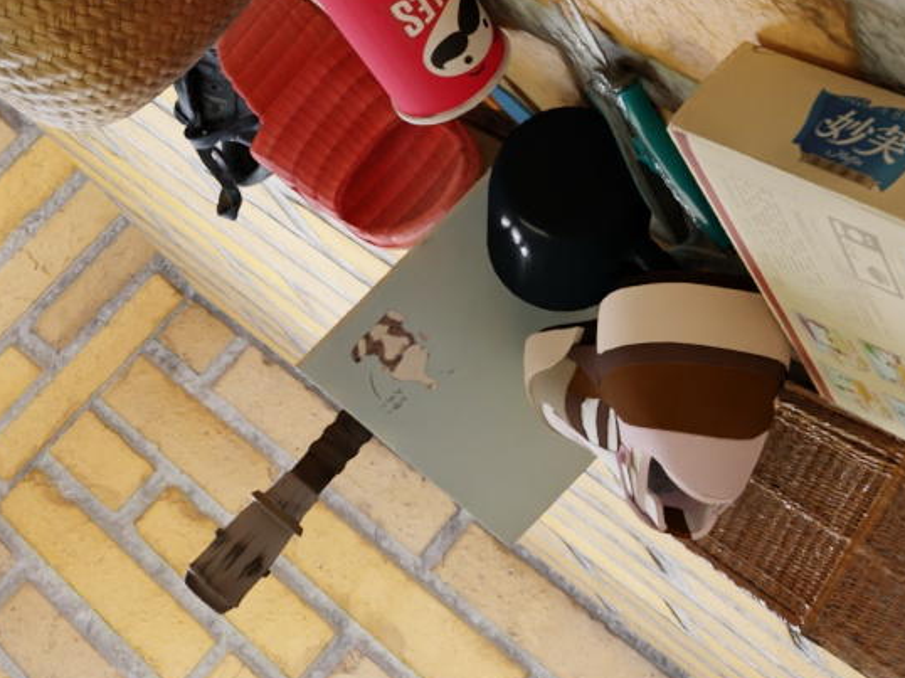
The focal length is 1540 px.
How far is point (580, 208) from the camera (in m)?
0.77
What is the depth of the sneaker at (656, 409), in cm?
82.6
